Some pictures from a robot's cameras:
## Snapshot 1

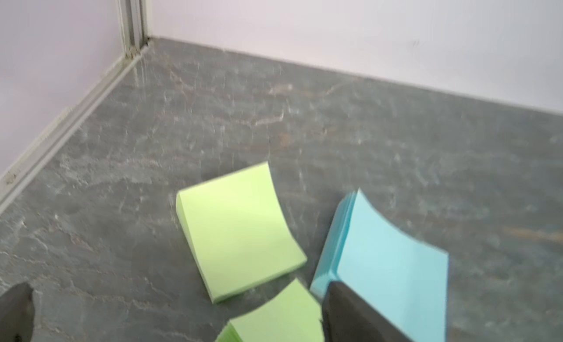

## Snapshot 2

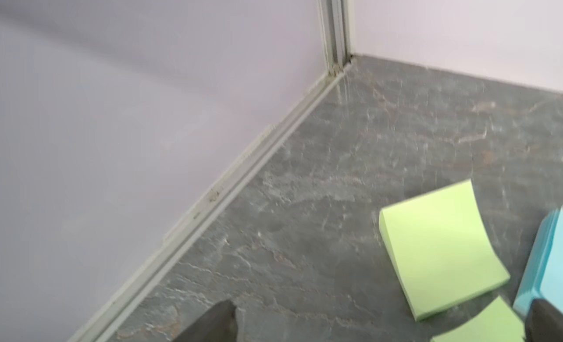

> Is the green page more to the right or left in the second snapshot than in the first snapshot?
right
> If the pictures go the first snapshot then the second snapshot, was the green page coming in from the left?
yes
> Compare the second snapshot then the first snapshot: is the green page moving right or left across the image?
left
